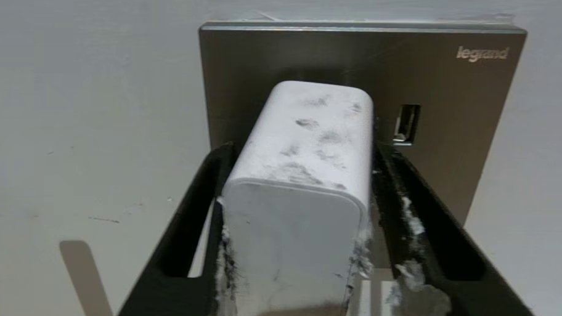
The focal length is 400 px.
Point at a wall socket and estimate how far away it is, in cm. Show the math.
Position in the image: (450, 127)
Opposite edges: (199, 38), (496, 127)
Size in pixels = √((496 − 199)² + (127 − 38)²) = 310 px
True size ≈ 9.2 cm
Depth = focal length × true size ÷ size in pixels = 400 × 9.2 ÷ 310 = 11.9 cm
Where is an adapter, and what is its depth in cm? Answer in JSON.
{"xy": [302, 207], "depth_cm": 8.8}
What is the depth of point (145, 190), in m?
0.149
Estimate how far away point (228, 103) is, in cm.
12.3
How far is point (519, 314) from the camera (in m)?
0.070
